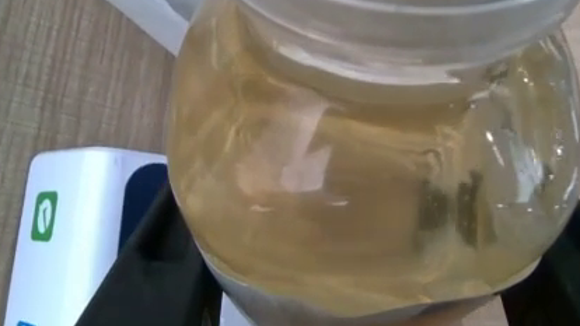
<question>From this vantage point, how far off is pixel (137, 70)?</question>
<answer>Looking through the camera, pixel (137, 70) is about 23 centimetres away.</answer>
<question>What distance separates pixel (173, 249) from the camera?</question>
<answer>From where the picture was taken, pixel (173, 249) is about 9 centimetres away.</answer>
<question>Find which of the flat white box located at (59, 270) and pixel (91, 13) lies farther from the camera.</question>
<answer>When the flat white box located at (59, 270) and pixel (91, 13) are compared by camera distance, the farther is pixel (91, 13).</answer>
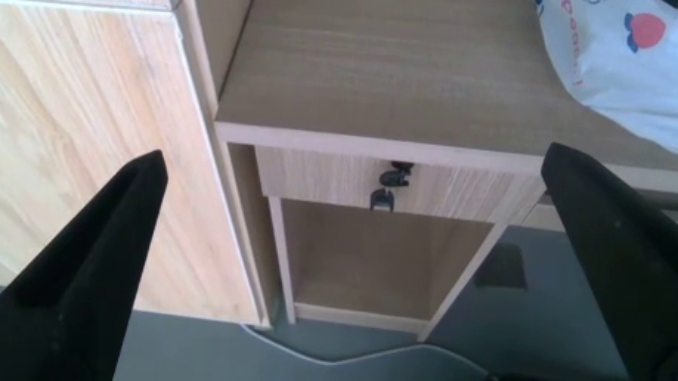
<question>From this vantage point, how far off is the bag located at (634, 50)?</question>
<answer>Looking through the camera, the bag located at (634, 50) is about 38 centimetres away.</answer>
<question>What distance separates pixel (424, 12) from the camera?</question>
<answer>From where the picture was taken, pixel (424, 12) is about 53 centimetres away.</answer>
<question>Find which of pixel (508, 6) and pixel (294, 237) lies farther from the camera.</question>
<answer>When pixel (508, 6) and pixel (294, 237) are compared by camera distance, the farther is pixel (294, 237).</answer>
